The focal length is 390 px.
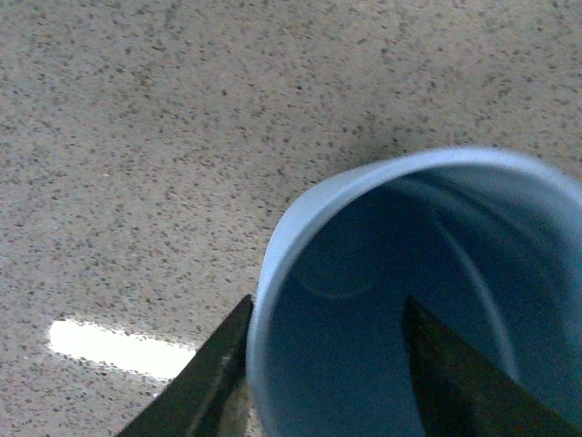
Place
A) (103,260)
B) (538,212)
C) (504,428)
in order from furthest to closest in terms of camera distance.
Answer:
(103,260), (538,212), (504,428)

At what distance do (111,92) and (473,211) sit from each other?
0.167 m

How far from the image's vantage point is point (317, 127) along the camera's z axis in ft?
0.582

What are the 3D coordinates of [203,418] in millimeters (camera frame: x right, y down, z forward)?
(-14, 32, 60)

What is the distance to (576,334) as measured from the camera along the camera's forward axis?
84mm

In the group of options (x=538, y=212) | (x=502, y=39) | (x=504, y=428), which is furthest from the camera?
(x=502, y=39)

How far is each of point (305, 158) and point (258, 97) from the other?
0.115 ft

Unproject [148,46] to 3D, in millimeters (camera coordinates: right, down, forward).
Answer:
(-67, -80, 181)

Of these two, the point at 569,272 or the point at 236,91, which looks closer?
the point at 569,272

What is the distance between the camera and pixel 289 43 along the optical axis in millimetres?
176

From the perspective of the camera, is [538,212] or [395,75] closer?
[538,212]

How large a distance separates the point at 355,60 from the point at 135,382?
191 mm

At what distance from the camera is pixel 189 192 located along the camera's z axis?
18.5 cm

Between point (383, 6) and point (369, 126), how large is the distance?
52 mm

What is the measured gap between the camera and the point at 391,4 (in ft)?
0.562

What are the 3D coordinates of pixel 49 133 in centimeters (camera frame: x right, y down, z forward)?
(-11.9, -4.2, 19.0)

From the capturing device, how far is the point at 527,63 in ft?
0.549

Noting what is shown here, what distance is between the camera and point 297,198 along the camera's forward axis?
0.180m

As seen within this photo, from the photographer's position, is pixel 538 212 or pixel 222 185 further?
pixel 222 185

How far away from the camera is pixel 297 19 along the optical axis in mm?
175

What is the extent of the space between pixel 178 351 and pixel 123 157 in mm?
100

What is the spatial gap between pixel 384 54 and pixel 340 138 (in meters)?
0.041

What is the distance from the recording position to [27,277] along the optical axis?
0.198 m
